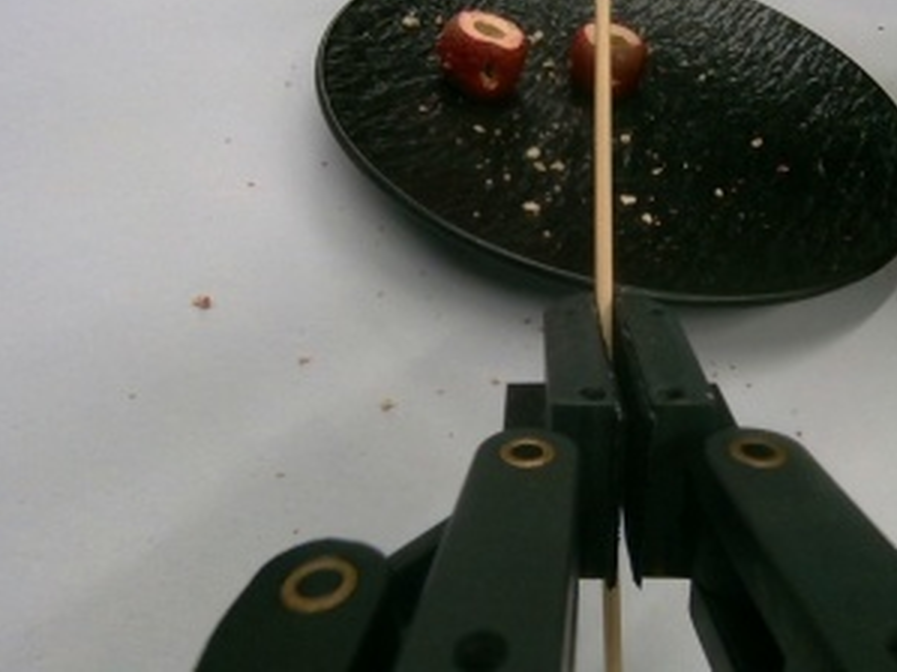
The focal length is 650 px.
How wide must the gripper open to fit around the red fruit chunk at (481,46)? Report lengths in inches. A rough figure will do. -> Around 1 inch.
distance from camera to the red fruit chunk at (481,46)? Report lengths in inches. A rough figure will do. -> Around 8 inches.
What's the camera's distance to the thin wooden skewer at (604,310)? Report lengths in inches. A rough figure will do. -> Around 4 inches.
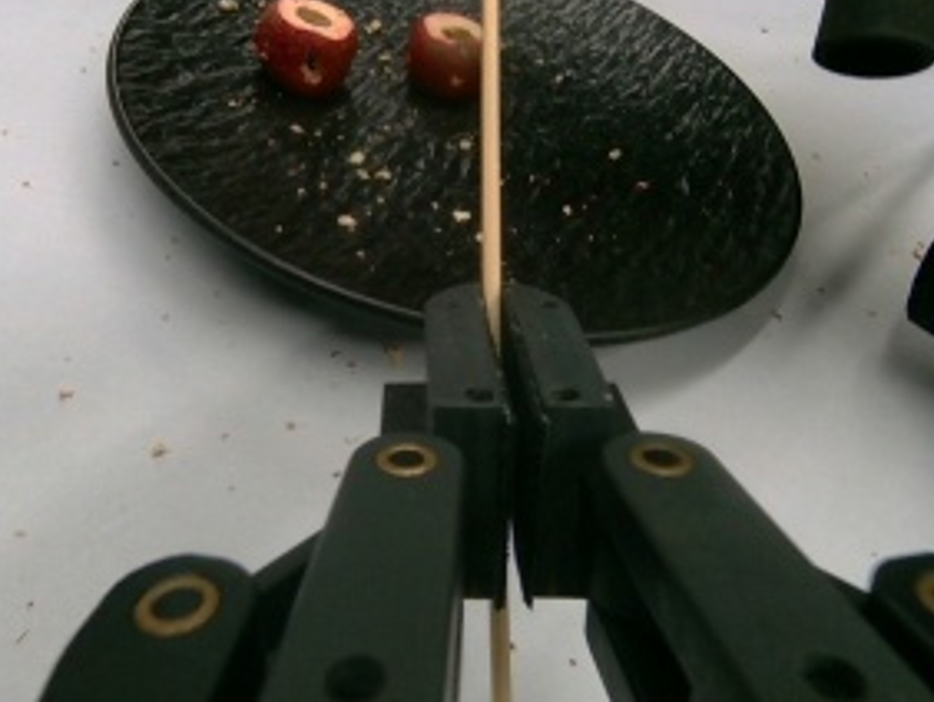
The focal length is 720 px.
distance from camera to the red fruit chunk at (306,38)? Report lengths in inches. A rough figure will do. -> Around 8 inches.
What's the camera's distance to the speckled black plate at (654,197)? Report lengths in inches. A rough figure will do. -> Around 9 inches.
